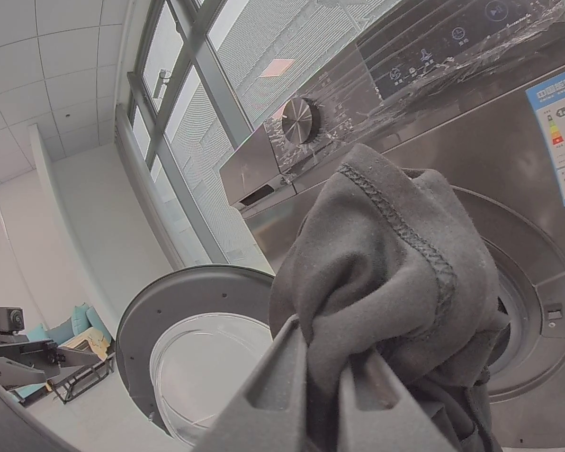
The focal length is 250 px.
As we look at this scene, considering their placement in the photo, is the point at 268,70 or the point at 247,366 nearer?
the point at 247,366

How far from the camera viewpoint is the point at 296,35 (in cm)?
97.6

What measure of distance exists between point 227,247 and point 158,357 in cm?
218.8

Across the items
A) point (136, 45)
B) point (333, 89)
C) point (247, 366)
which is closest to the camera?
point (333, 89)

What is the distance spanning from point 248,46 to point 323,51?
573mm

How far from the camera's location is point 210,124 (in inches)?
69.49

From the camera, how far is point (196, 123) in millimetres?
1942

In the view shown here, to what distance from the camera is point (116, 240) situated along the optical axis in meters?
3.518

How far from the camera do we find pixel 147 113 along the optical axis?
2584 millimetres

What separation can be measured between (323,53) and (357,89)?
96.3cm

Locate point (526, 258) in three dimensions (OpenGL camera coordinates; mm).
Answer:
(245, -45, -180)

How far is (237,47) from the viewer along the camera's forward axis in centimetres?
129.0

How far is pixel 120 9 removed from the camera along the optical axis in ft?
5.173

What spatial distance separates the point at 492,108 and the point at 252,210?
0.423 metres

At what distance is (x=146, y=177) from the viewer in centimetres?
319.1

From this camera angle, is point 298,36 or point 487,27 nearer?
point 487,27

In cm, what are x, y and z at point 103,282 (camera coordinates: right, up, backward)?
(-269.1, -92.2, -334.3)

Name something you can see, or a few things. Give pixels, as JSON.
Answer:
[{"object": "garment", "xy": [393, 269]}]
